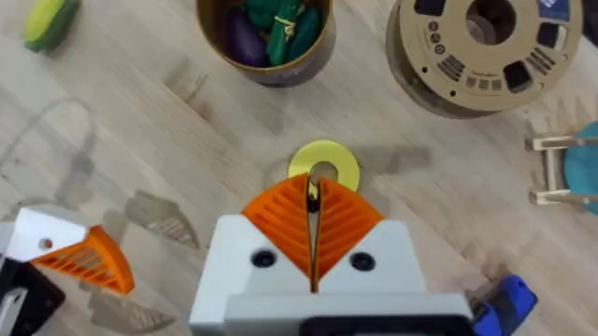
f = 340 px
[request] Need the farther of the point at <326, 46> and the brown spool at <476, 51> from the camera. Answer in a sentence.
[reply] Of the point at <326, 46> and the brown spool at <476, 51>, the camera is farther from the point at <326, 46>.
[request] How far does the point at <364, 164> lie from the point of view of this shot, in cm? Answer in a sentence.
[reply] The distance between the lens and the point at <364, 164> is 44.4 cm.
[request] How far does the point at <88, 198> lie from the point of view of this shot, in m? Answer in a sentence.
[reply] The point at <88, 198> appears at a camera distance of 0.441 m.
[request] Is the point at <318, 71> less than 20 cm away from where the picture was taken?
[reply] No
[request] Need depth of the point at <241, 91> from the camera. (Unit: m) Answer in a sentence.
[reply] The camera is separated from the point at <241, 91> by 0.441 m.
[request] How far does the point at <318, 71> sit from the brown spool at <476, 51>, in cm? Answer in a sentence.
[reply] Measured in 3D, the distance from the brown spool at <476, 51> to the point at <318, 71> is 18.4 cm.
